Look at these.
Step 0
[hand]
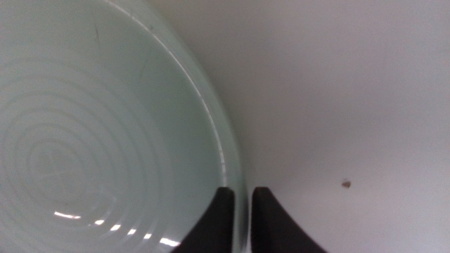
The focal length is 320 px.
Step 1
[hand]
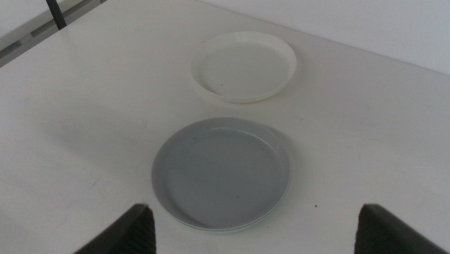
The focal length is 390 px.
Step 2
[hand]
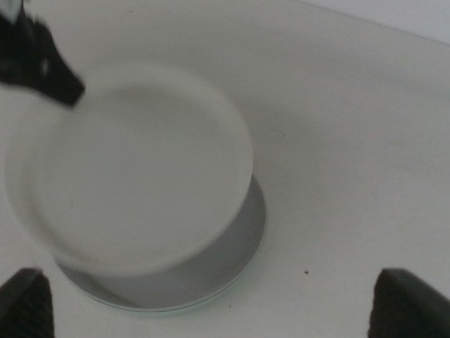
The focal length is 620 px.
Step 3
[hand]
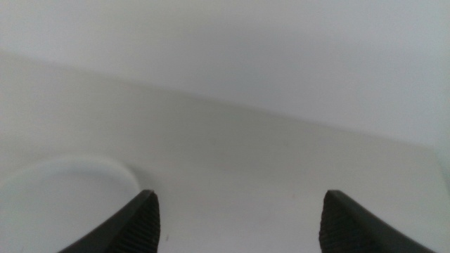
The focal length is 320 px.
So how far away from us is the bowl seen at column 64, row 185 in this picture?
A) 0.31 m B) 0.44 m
B)

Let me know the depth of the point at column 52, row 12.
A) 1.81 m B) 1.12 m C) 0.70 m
C)

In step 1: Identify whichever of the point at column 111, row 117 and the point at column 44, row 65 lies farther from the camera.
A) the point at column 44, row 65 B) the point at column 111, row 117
A)

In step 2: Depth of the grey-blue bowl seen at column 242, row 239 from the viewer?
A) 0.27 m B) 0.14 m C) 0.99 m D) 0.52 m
D)

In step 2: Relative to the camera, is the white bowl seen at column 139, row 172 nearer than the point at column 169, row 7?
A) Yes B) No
A)

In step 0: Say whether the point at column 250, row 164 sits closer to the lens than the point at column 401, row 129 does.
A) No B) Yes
A)

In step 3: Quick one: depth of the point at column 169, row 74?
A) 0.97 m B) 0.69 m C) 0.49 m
B)

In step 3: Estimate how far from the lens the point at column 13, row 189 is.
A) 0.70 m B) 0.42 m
B)

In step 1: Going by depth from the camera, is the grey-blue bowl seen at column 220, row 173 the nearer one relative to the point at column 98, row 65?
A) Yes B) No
A)

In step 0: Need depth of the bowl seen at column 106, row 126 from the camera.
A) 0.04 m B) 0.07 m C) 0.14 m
C)

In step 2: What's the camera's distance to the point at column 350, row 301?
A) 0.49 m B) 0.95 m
A)

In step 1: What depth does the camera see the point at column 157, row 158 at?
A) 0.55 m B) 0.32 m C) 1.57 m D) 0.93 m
A)

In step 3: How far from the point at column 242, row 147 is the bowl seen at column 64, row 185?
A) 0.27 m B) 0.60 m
A)

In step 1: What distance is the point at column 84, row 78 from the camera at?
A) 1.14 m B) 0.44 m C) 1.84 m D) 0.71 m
D)

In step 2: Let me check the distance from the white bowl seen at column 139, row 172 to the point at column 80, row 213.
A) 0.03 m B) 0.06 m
B)

